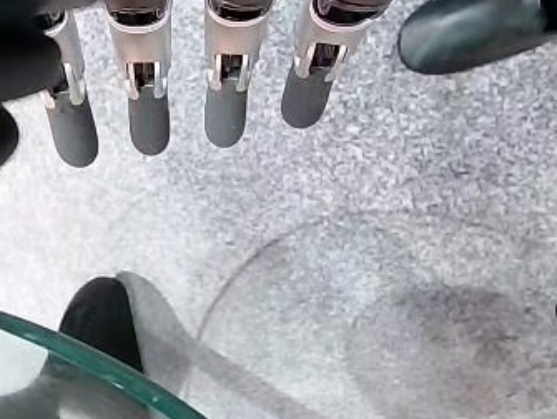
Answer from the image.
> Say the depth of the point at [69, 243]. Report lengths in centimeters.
Estimated at 73.9 cm.
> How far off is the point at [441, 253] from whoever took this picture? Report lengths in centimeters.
61.1 cm, roughly.
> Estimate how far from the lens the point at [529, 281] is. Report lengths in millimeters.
The camera is 602 mm from the point at [529, 281].
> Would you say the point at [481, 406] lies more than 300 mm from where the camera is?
Yes.
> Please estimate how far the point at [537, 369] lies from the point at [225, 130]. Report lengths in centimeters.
Straight line: 58.5 cm.
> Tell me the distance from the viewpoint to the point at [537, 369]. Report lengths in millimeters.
About 632 mm.
